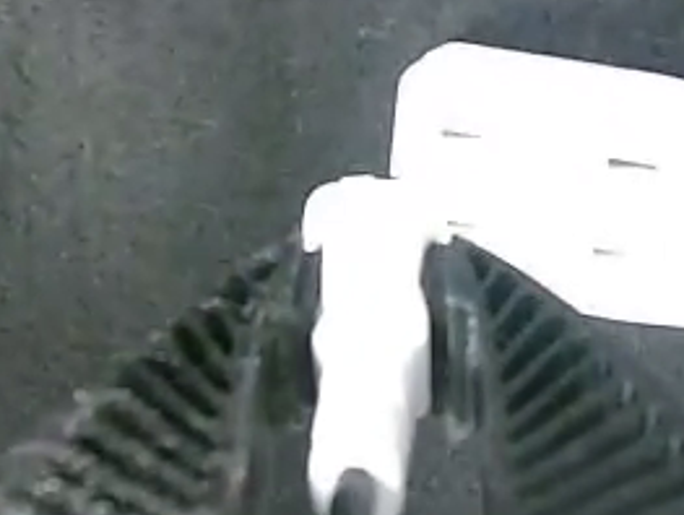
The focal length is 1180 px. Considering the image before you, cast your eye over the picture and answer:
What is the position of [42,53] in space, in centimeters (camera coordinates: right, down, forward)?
(-4.5, -3.1, 18.2)

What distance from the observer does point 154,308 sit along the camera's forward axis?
190 millimetres

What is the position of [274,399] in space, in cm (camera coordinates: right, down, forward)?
(-0.6, 1.3, 11.5)

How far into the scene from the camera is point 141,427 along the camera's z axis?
0.104 meters

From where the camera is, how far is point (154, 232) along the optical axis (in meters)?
0.185

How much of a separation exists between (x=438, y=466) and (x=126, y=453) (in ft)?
0.260

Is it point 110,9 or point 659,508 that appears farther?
point 110,9

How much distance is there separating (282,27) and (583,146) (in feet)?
0.158

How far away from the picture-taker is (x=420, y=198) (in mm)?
142

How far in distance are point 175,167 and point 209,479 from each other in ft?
0.291

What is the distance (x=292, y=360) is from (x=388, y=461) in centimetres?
1.4

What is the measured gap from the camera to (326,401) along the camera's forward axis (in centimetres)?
11.9

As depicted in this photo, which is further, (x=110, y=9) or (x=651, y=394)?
(x=110, y=9)

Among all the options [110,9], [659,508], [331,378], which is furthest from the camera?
[110,9]

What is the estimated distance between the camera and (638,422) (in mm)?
102

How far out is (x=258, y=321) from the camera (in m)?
0.119

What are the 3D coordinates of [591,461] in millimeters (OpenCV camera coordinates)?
(21, 17, 98)

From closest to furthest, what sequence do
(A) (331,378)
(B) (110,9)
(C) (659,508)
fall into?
(C) (659,508), (A) (331,378), (B) (110,9)

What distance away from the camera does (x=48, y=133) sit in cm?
18.6

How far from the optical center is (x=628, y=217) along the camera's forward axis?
0.148 m

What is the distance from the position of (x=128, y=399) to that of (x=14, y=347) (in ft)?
0.331

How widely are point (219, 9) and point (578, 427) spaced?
0.093 metres
